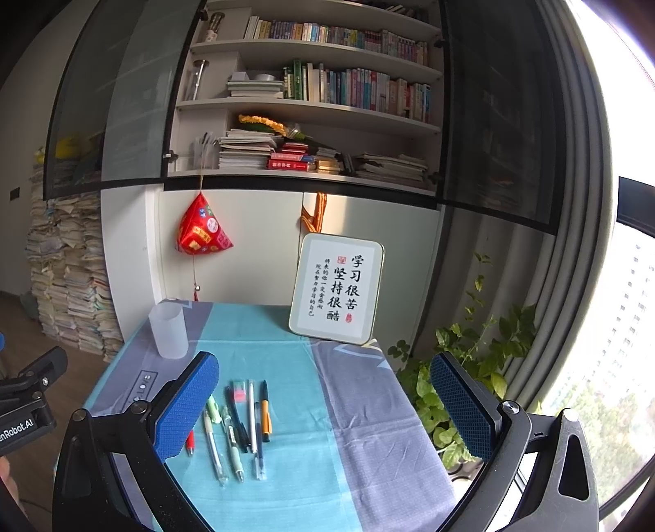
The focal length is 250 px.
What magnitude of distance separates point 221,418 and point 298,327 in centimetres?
28.9

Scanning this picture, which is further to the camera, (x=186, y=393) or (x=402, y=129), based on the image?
(x=402, y=129)

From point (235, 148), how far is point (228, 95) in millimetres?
228

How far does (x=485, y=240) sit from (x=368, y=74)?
799mm

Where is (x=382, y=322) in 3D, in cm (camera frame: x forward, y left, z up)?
(102.3, -23.6, -17.8)

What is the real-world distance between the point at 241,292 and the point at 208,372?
831 millimetres

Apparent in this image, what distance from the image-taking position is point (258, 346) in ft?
1.685

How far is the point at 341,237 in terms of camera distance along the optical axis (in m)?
0.584

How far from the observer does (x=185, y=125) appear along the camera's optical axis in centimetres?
70.9

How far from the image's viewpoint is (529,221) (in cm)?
47.6

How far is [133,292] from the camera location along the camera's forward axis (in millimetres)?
762

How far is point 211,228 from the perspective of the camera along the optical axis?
2.312 ft

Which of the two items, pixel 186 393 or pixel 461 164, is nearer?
pixel 186 393

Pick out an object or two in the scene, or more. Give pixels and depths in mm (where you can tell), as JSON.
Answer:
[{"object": "leafy plant", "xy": [424, 384]}, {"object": "orange pen", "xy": [265, 413], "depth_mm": 343}]

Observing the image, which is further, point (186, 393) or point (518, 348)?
point (518, 348)

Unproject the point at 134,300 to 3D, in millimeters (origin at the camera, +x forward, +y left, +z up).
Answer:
(774, 738, -79)

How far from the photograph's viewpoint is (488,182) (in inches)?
24.42

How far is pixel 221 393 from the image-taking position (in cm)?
37.5
